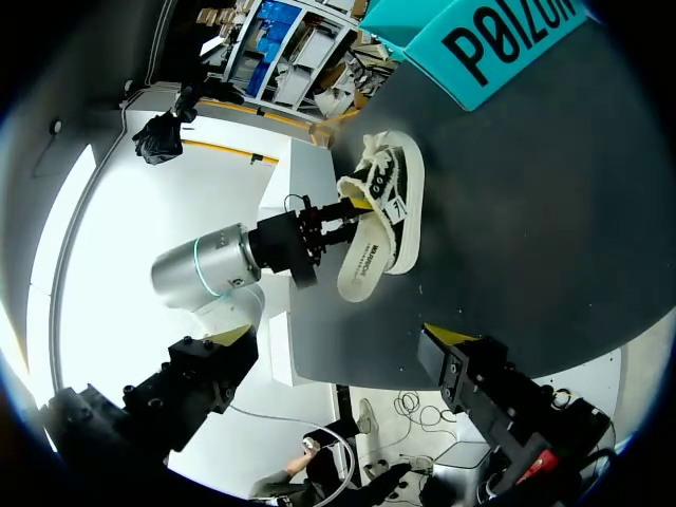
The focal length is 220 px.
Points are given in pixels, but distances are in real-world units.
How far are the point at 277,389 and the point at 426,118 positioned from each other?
1.796 metres

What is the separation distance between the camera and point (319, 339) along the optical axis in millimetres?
575

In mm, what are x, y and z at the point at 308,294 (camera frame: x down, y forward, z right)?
(129, 668, -97)

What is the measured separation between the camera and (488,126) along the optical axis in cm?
23.3

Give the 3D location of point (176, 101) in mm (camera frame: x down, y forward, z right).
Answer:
(-1261, 1163, -1379)

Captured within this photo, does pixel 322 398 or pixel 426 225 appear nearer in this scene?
pixel 426 225

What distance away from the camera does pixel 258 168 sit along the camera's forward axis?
1.840m

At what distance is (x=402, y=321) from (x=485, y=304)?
0.146m

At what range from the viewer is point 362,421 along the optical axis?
133.5 cm

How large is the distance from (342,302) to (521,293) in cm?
38.0

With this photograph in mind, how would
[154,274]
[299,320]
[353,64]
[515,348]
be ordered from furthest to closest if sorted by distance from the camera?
[353,64], [299,320], [154,274], [515,348]

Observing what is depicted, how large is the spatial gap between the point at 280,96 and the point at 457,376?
2474 mm

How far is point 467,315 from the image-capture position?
24.8 centimetres

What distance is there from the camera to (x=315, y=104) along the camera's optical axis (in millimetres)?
2258

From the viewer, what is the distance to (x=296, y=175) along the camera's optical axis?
540mm

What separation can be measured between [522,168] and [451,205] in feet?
0.403

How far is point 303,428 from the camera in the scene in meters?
1.393

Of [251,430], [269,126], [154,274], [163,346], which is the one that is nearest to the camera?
[154,274]

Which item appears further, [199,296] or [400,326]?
[400,326]

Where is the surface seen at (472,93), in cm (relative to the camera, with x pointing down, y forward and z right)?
(-23.4, 22.4, 19.5)

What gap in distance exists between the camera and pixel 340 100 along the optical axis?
2.023 metres

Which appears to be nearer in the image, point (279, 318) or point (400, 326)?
point (400, 326)

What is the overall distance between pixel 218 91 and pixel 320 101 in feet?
3.854
